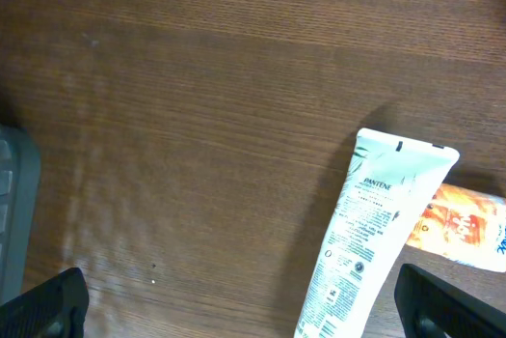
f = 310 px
Side offset from my fingertips to the white Pantene tube (cm)?
11.6 to the right
So how far away from us is the white Pantene tube in this picture (cm)? Leave out the unit.
23.0
